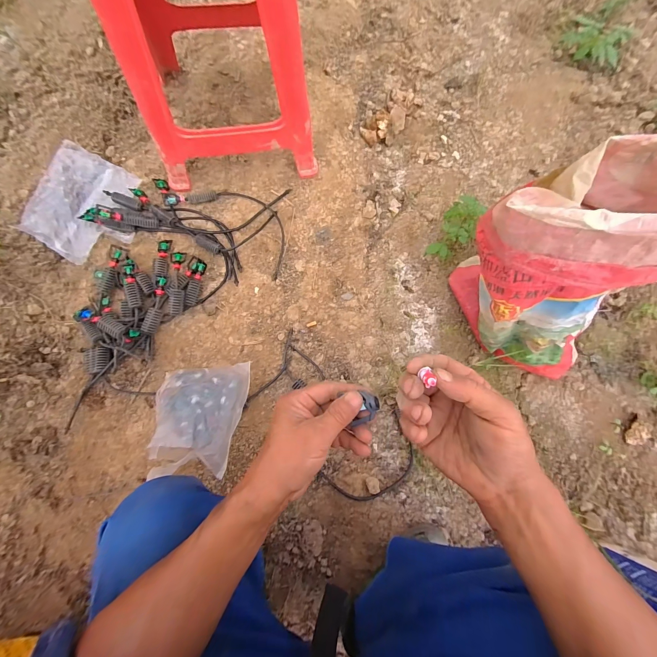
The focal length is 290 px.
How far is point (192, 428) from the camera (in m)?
0.53
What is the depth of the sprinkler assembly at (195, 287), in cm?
67.9
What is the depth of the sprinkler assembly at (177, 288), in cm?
66.3
